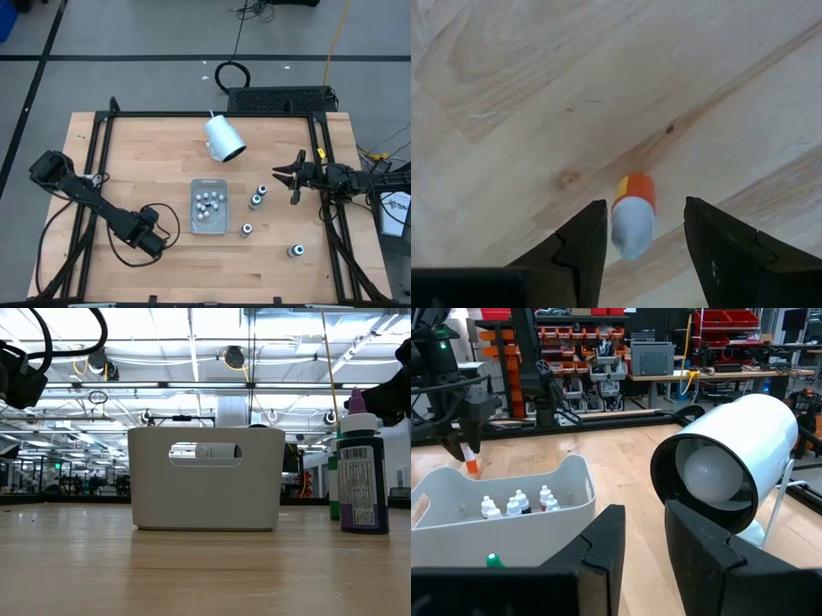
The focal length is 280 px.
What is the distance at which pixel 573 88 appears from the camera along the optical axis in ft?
0.401

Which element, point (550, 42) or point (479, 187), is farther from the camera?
point (479, 187)

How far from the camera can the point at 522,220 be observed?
0.470 ft

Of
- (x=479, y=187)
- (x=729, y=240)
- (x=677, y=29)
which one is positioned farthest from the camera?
(x=479, y=187)

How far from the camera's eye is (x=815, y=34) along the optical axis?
108 mm

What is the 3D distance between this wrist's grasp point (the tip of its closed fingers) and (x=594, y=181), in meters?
0.033

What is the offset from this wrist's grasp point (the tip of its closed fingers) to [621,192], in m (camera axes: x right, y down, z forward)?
(-0.009, -0.004, 0.006)

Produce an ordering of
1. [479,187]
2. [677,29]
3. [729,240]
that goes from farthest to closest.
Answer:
[479,187] → [677,29] → [729,240]

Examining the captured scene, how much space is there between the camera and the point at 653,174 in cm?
13.1

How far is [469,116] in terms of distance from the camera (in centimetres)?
13.0

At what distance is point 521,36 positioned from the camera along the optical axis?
0.386 ft

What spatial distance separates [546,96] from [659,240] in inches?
3.51

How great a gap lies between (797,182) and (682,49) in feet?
0.262

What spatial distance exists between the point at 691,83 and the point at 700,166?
38 mm

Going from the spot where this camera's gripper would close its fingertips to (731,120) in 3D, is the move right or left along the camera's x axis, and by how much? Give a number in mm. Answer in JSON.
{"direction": "right", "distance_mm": 39}

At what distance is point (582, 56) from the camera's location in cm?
11.8

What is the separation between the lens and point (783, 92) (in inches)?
4.51

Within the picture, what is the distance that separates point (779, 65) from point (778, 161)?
4.1cm

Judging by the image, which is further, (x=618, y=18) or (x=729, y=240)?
(x=618, y=18)

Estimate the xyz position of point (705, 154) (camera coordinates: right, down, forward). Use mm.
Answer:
(41, 0, 125)

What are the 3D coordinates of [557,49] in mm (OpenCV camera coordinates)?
(-25, -45, 118)

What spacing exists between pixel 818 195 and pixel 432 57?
0.612 ft

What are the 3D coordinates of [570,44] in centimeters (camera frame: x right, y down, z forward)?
(-2.0, -4.6, 11.7)

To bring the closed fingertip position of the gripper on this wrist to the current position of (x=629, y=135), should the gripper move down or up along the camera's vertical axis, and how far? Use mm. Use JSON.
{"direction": "up", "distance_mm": 29}

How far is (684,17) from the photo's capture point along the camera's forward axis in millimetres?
110

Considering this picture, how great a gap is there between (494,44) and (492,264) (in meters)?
0.115
